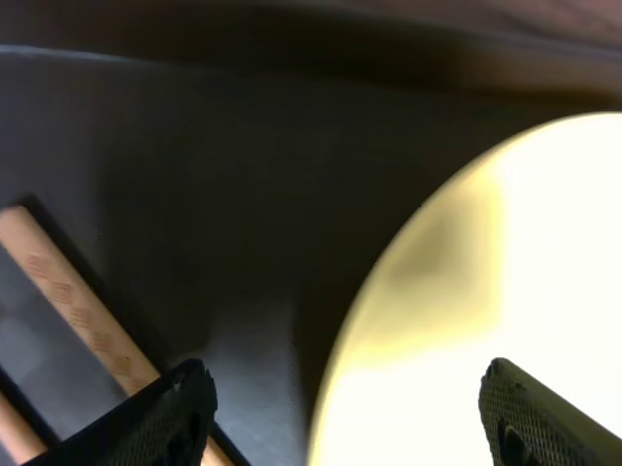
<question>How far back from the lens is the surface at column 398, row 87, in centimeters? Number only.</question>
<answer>12.1</answer>
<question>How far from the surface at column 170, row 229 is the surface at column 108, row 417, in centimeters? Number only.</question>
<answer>5.1</answer>
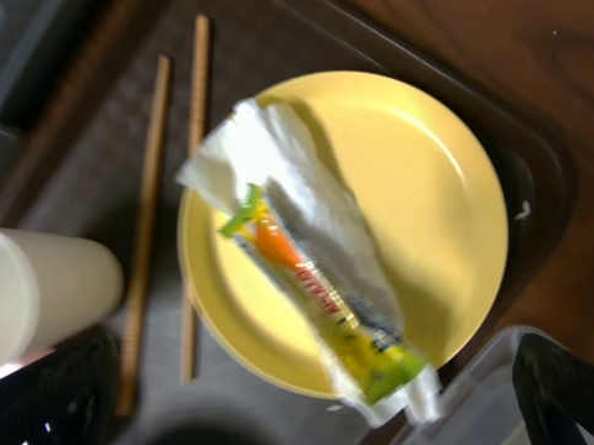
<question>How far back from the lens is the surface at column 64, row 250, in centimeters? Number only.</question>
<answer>23.3</answer>
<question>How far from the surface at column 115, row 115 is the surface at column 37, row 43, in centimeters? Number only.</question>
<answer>6.4</answer>
